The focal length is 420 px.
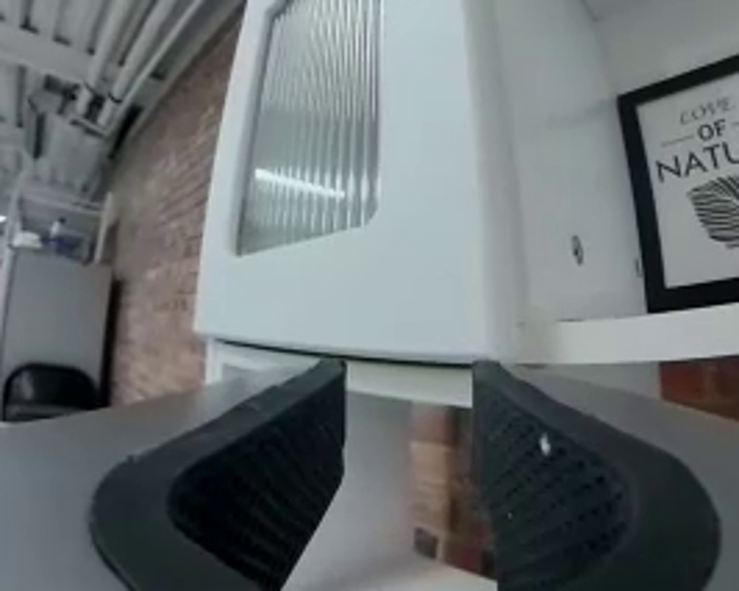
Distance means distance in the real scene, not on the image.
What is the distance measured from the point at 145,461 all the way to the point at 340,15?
0.957ft

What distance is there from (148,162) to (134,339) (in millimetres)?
950

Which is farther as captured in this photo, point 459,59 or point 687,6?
point 687,6

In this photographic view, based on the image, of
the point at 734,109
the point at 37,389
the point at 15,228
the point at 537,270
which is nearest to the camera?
the point at 537,270

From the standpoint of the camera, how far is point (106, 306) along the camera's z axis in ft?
6.591

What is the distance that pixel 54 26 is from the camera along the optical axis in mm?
1923

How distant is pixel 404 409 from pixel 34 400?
2063 mm

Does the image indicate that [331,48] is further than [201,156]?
No

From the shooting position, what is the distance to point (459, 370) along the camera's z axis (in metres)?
0.180

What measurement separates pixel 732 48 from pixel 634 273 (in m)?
0.218

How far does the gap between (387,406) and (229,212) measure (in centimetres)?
27.4

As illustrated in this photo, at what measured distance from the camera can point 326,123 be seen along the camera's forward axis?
0.248 m

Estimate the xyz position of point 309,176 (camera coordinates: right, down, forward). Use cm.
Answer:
(-3.8, -7.3, 25.4)

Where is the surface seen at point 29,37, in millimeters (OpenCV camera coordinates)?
(-2296, -1493, 1957)

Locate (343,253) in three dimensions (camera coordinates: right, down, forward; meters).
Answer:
(-0.013, -0.021, 0.215)

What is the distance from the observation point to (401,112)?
0.184 m

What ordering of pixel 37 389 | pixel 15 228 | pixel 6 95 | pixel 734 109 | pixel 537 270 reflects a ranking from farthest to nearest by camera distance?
1. pixel 6 95
2. pixel 15 228
3. pixel 37 389
4. pixel 734 109
5. pixel 537 270

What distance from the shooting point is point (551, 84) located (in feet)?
0.682

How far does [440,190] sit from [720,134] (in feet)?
0.902

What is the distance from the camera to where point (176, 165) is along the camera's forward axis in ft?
5.309

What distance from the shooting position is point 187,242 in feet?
4.497

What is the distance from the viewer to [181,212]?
146.1 centimetres
